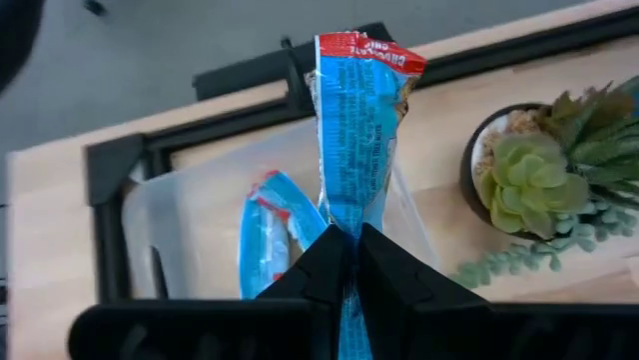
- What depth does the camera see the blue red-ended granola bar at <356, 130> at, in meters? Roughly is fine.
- About 0.10 m.
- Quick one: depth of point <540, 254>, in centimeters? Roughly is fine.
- About 24 cm.
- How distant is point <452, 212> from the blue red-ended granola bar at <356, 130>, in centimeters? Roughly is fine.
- About 23 cm.
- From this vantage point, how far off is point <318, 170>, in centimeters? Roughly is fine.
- About 31 cm.
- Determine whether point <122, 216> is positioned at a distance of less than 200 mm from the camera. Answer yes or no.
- No.
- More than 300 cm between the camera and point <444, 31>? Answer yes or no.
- No.
